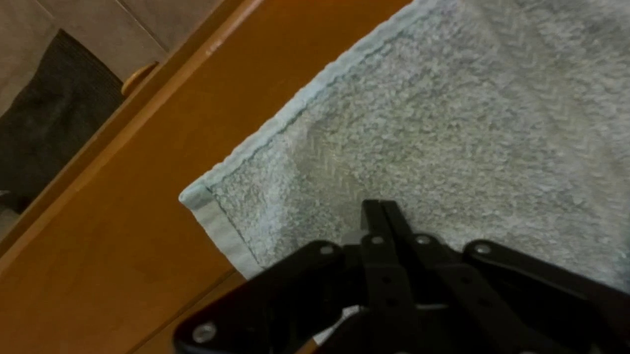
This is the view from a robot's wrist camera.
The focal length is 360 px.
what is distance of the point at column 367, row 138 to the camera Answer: Estimated at 16.1 centimeters.
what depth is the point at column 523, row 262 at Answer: Maybe 11.2 centimeters.
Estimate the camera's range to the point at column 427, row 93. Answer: The depth is 15.4 centimeters.
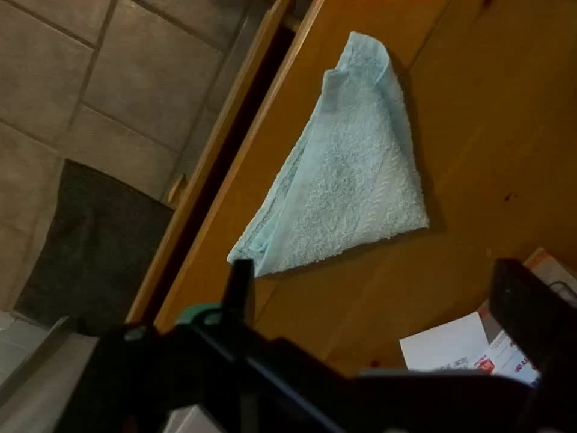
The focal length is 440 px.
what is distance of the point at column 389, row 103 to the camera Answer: Estimated at 34.2 centimeters.
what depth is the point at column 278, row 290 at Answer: Maybe 41.4 centimeters.
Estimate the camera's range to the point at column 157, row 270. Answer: The depth is 54.4 centimeters.
